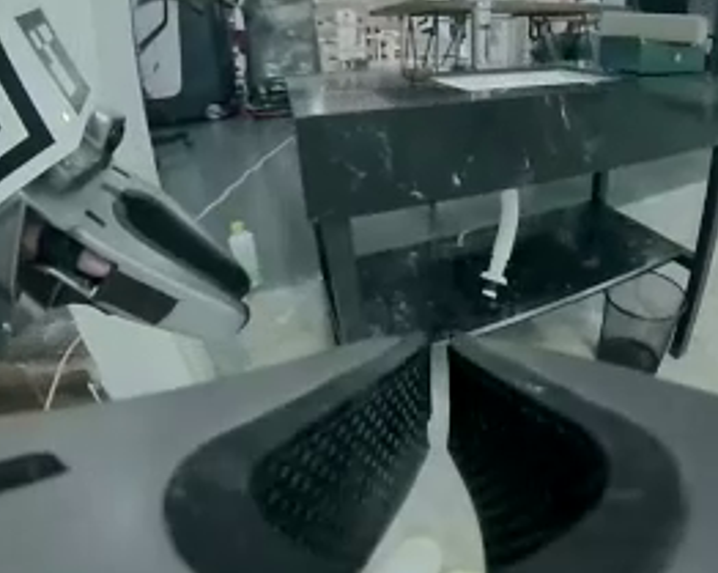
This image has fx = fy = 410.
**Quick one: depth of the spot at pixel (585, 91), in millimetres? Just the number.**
539

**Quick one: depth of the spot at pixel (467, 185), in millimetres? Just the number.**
585

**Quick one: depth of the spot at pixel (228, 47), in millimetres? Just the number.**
3039

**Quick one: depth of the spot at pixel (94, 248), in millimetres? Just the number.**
187

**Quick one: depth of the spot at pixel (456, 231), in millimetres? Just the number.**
1321

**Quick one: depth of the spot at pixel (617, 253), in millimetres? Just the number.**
1006

